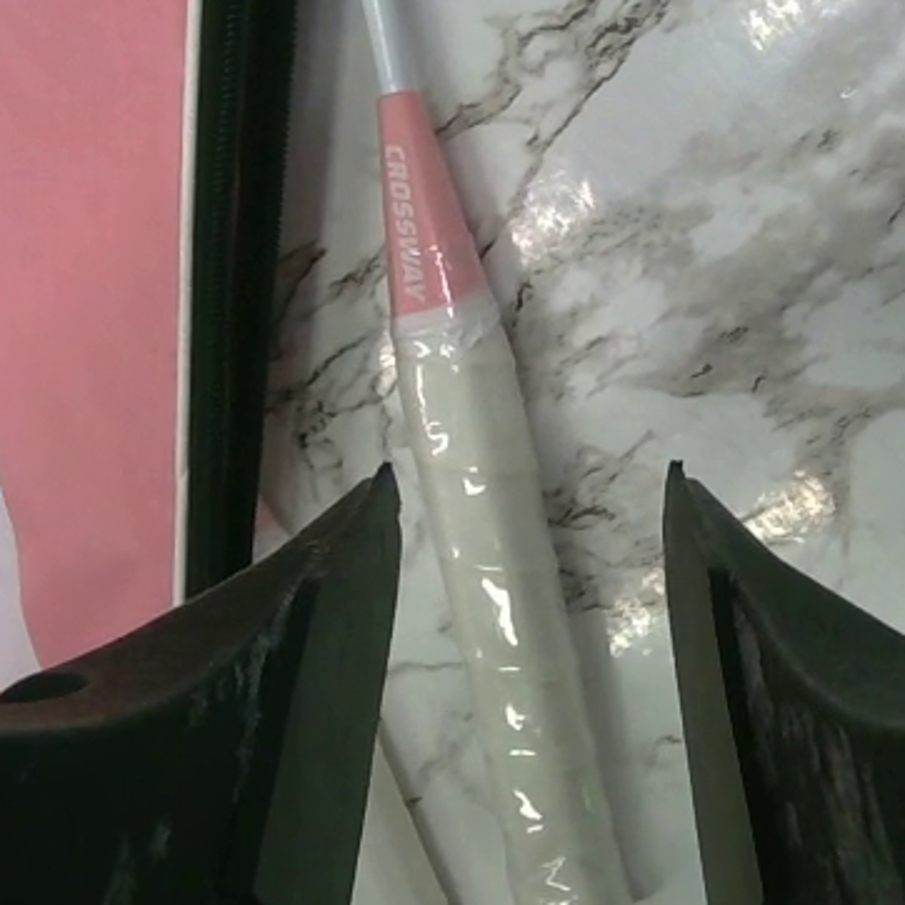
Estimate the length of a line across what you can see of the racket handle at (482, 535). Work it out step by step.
Actual span ≈ 2.5 cm
Opposite edges: (437, 545), (547, 522)
Span in the image = √((547 - 437)² + (545 - 522)²) = 112 px
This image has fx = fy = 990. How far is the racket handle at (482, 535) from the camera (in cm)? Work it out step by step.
Distance from the camera = focal length × actual span / span in the image = 990 × 2.5 / 112 = 22.1 cm
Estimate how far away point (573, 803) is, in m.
0.226
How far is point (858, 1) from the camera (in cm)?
18.8
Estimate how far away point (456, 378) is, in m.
0.205
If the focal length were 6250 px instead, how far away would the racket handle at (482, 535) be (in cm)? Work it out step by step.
Distance from the camera = focal length × actual span / span in the image = 6250 × 2.5 / 112 = 139.5 cm
